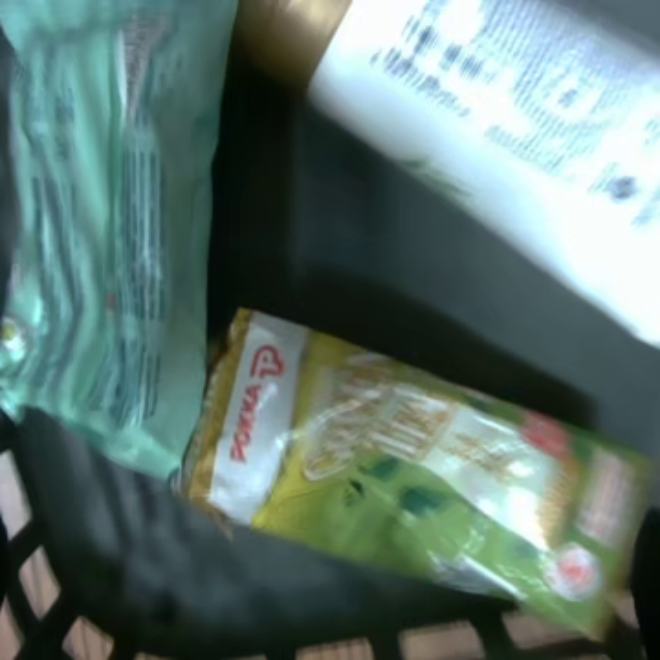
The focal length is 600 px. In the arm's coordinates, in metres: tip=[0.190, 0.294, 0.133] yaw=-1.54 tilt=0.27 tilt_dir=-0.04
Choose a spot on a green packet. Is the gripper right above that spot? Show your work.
Green packet: pixel (354, 455)
Spot straight below the gripper: (302, 412)
Error right in the picture ~ 0.014 m
Error up in the picture ~ -0.012 m
Picture right, in the arm's axes = (cos(yaw), sin(yaw)) = (cos(-1.54), sin(-1.54)) = (0.031, -1.000)
Picture up, in the arm's axes = (-sin(yaw), cos(yaw)) = (1.000, 0.031)
Move = error right * picture right + error up * picture up = 0.014 * (0.031, -1.000) + (-0.012) * (1.000, 0.031) = (-0.012, -0.014) m
New position = tip + move = (0.190, 0.294) + (-0.012, -0.014) = (0.178, 0.280) m
Length of the move = sqrt((-0.012)**2 + (-0.014)**2) = 0.018 m
Lined up (within 0.02 m)? 0.018 < 0.02, so yes
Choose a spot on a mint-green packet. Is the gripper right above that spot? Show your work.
Mint-green packet: pixel (118, 57)
Spot straight below the gripper: (302, 412)
Error right in the picture ~ -0.046 m
Error up in the picture ~ 0.089 m
Picture right, in the arm's axes = (cos(yaw), sin(yaw)) = (cos(-1.54), sin(-1.54)) = (0.031, -1.000)
Picture up, in the arm's axes = (-sin(yaw), cos(yaw)) = (1.000, 0.031)
Move = error right * picture right + error up * picture up = -0.046 * (0.031, -1.000) + 0.089 * (1.000, 0.031) = (0.088, 0.049) m
New position = tip + move = (0.190, 0.294) + (0.088, 0.049) = (0.278, 0.343) m
Length of the move = sqrt(0.088**2 + 0.049**2) = 0.101 m
Lined up (within 0.02 m)? 0.101 >= 0.02, so no
